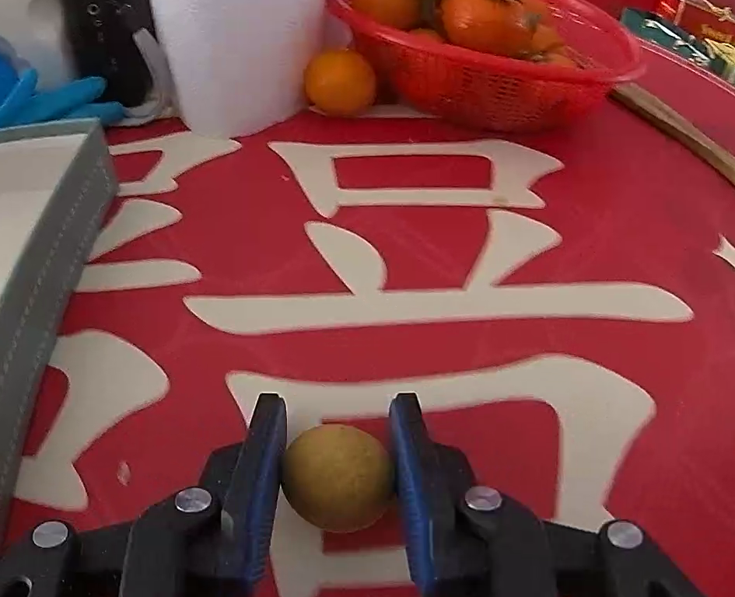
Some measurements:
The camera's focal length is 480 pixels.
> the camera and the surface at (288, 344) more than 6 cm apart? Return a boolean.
True
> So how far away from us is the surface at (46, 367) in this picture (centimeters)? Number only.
13.0
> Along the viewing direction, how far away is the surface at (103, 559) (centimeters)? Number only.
6.3
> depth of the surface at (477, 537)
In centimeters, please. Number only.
7.3
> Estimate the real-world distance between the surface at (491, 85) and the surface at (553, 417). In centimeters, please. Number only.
13.0
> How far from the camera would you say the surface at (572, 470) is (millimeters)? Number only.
122
